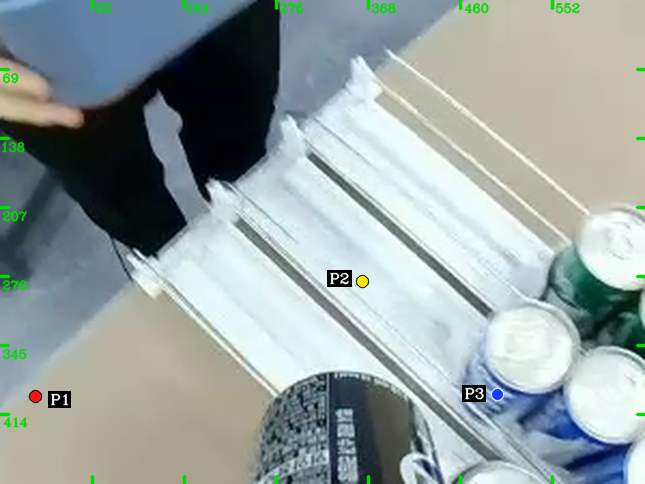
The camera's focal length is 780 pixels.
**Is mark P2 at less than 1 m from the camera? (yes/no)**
Yes.

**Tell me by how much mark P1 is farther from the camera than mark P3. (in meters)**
0.128 m.

